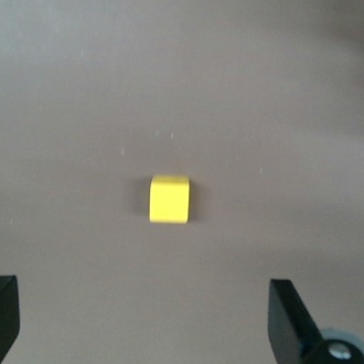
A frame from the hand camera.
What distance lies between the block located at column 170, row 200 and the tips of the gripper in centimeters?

38.6

